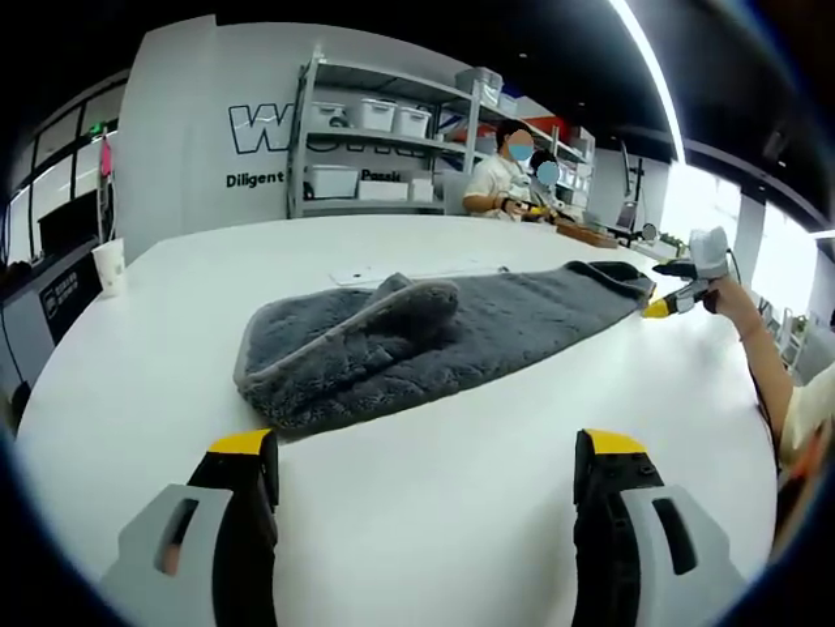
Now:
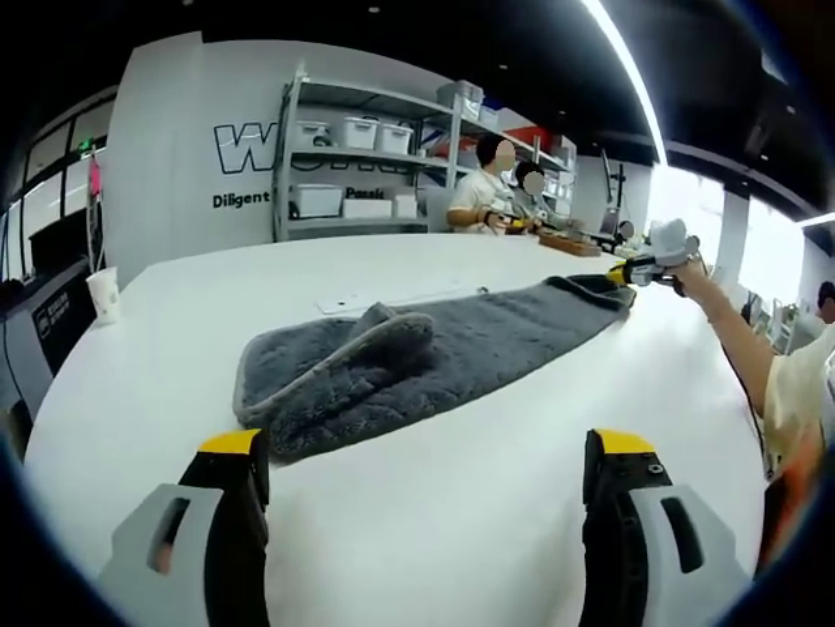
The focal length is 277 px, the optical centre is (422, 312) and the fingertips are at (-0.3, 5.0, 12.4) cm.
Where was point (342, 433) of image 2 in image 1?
[355, 407]
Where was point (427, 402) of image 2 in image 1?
[450, 378]
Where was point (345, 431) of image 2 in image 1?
[358, 406]
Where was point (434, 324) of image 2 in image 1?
[459, 294]
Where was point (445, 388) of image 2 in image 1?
[470, 363]
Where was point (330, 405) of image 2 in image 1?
[343, 376]
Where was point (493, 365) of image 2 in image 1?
[518, 342]
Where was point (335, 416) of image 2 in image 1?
[349, 388]
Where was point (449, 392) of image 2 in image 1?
[474, 368]
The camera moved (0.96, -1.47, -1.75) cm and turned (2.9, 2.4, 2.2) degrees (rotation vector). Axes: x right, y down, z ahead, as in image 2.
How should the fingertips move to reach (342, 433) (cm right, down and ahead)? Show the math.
Match in image 1: (355, 407)
Lens distortion: small
Without the rotation = (355, 407) rotated by (-2.9, -2.4, -2.2) degrees = (345, 427)
Parallax in y = 427 − 433 = -6 px, too small to triangulate
Estimated depth ≈ 16.4 cm
Right of the camera ≈ -5.3 cm
Down from the camera ≈ 7.9 cm
Offset = (right, down, depth) − fingertips = (-5.3, 7.9, 16.4) − (-0.3, 5.0, 12.4) = (-5.0, 2.9, 4.0) cm
Would closing now pinch that exact spot? no
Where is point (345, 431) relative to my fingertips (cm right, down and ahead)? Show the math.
Match in image 1: (358, 406)
Lens distortion: small
Without the rotation = (358, 406) rotated by (-2.9, -2.4, -2.2) degrees = (348, 426)
Parallax in y = 426 − 431 = -5 px, too small to triangulate
Estimated depth ≈ 16.5 cm
Right of the camera ≈ -5.1 cm
Down from the camera ≈ 7.8 cm
Offset = (right, down, depth) − fingertips = (-5.1, 7.8, 16.5) − (-0.3, 5.0, 12.4) = (-4.8, 2.8, 4.1) cm
Would closing now pinch that exact spot? no
